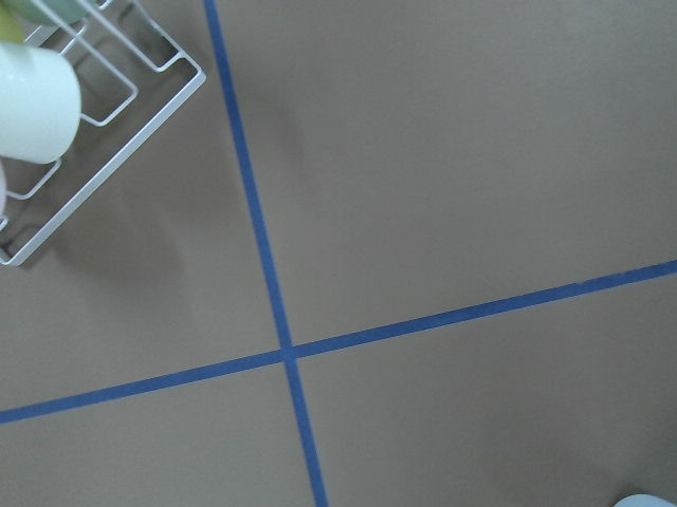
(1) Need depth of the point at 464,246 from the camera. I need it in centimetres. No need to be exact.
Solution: Approx. 39 centimetres
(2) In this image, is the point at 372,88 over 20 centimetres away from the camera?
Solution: Yes
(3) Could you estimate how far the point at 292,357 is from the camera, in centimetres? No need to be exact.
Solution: Approx. 39 centimetres
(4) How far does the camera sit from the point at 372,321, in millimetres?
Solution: Approx. 390 millimetres
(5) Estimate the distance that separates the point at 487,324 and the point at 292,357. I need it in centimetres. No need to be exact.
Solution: Approx. 16 centimetres
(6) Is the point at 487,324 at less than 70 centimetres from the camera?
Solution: Yes
